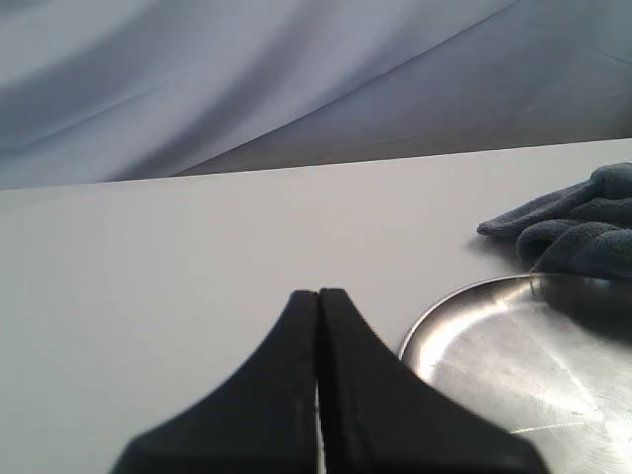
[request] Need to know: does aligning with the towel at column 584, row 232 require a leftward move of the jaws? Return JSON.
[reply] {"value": false}
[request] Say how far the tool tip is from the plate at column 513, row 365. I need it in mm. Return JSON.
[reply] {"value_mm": 269}
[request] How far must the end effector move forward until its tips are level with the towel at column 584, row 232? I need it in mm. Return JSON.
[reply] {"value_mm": 254}
